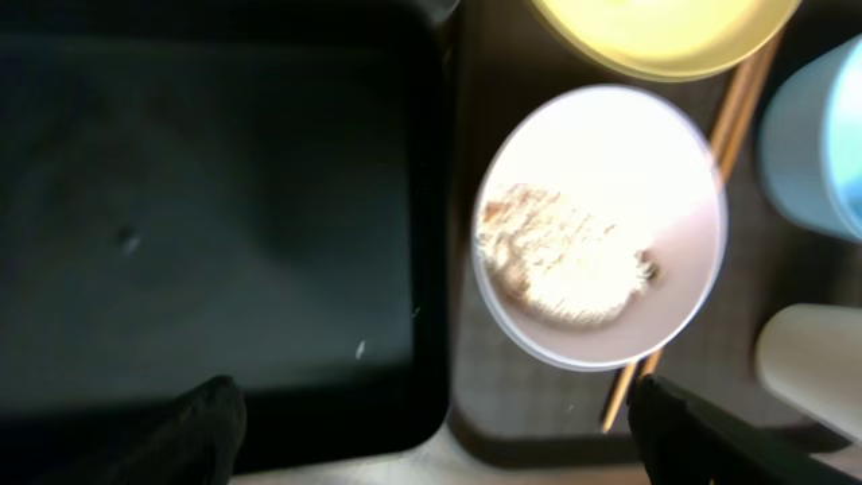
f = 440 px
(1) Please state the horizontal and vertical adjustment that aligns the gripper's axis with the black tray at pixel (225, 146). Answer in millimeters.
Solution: 93 millimeters to the left / 26 millimeters up
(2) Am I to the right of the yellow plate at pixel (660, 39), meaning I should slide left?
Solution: no
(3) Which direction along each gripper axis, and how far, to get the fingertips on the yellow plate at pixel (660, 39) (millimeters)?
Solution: 123 millimeters to the right / 68 millimeters up / 189 millimeters forward
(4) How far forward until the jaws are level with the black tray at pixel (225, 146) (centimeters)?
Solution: 12.4 centimeters
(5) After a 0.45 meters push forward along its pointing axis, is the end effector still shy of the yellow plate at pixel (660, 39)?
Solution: no
